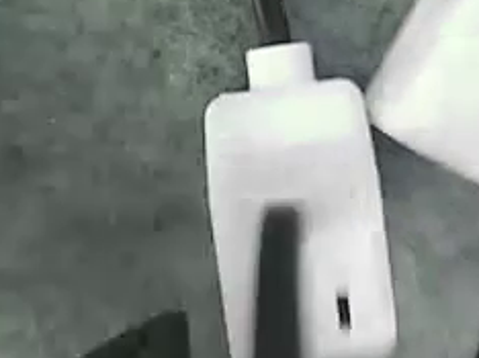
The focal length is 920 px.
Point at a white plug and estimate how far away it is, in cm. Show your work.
Pixel: (289, 142)
Edges: (212, 217), (379, 196)
Size in the image = √((379 - 212)² + (217 - 196)²) = 168 px
Actual size ≈ 2.6 cm
Distance = focal length × actual size / size in the image = 920 × 2.6 / 168 = 14.2 cm
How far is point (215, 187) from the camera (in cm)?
14.5
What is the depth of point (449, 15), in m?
0.141
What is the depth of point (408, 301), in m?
0.183
